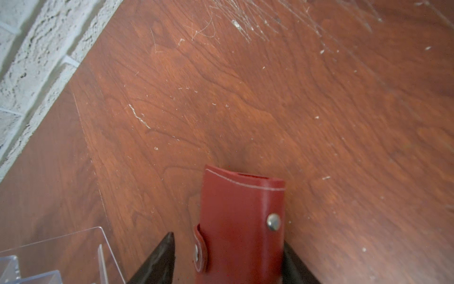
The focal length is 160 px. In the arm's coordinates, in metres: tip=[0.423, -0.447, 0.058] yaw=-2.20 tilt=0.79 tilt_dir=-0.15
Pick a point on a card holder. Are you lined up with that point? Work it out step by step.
Card holder: pixel (240, 209)
Spot straight below the gripper: (221, 240)
Gap right in the picture ≈ 0.017 m
Gap up in the picture ≈ 0.019 m
Picture right, in the arm's axes = (cos(yaw), sin(yaw)) = (cos(-2.20), sin(-2.20)) = (-0.589, -0.808)
Picture up, in the arm's axes = (-sin(yaw), cos(yaw)) = (0.808, -0.589)
Move = gap right · picture right + gap up · picture up = 0.017 · (-0.589, -0.808) + 0.019 · (0.808, -0.589) = (0.005, -0.025) m
New position = tip + move = (0.423, -0.447) + (0.005, -0.025) = (0.428, -0.472) m
Distance to move = √(0.005² + (-0.025)²) = 0.025 m
Lined up (within 0.02 m)? 0.025 ≥ 0.02, so no
